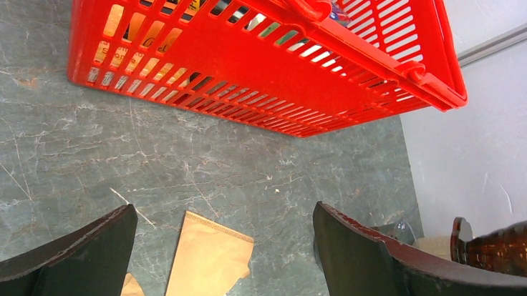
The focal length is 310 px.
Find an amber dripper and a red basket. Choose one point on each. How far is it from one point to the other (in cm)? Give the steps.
Amber dripper: at (494, 253), depth ≈ 35.6 cm
Red basket: at (308, 85), depth ≈ 33.5 cm
Gap in the image plane ≈ 29.2 cm
Depth gap = 35.6 - 33.5 = 2.1 cm
Distance = √(gap in the image plane² + depth gap²) = √(29.2² + 2.1²) = 29.3 cm
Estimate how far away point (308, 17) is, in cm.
20.1
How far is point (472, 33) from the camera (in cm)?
71.9
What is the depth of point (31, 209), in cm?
28.9
